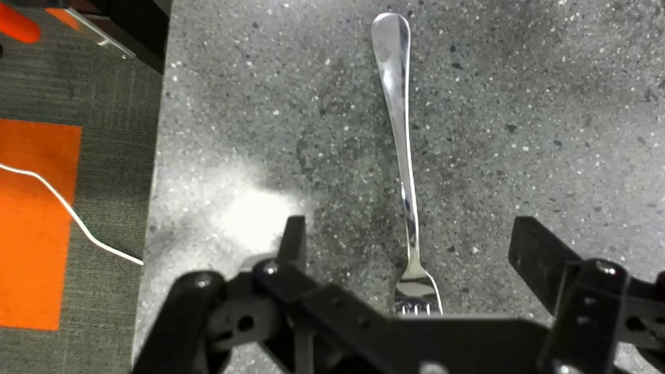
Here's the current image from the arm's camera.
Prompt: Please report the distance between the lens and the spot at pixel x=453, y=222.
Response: Its depth is about 21.0 centimeters.

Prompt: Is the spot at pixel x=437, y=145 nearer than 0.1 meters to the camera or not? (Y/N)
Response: N

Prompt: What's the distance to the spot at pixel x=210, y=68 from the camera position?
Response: About 20.1 centimeters.

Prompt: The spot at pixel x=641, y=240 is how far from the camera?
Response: The depth is 21.5 centimeters.

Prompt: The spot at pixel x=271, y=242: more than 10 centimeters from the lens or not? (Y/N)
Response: Y

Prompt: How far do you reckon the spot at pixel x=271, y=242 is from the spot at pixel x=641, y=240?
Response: About 20.6 centimeters, straight-line.

